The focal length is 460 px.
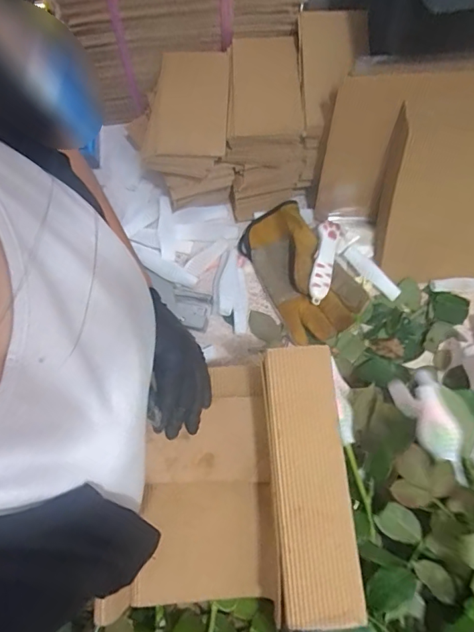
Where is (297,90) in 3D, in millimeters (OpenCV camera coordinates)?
(71, -267, 547)

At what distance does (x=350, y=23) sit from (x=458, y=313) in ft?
1.247

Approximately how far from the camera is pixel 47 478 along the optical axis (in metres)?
0.235

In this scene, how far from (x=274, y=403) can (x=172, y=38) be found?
466 mm

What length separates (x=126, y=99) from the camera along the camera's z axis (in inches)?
25.68

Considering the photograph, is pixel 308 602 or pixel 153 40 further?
pixel 153 40

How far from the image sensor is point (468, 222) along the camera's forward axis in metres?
0.618

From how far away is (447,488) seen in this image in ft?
1.193

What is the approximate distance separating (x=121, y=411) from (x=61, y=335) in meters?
0.062

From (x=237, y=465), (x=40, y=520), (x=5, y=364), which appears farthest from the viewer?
(x=237, y=465)

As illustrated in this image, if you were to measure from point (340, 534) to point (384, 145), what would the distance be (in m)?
0.433

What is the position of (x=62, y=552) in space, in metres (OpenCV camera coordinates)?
(-0.087, 0.118, 0.230)

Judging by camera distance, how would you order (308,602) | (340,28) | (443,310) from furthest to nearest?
(443,310)
(340,28)
(308,602)

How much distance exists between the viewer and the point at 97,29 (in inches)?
21.06

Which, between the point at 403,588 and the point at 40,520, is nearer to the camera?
the point at 40,520

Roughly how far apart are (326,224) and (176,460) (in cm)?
35.7

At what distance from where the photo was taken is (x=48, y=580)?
22.3 cm

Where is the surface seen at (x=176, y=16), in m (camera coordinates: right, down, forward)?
(-0.071, -0.348, 0.536)

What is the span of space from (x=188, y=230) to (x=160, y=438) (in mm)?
300

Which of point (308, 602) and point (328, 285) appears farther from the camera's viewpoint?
point (328, 285)

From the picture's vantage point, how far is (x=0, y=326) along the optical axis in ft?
0.820

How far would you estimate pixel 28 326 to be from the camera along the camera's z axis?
260 millimetres

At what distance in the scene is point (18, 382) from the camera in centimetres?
24.8
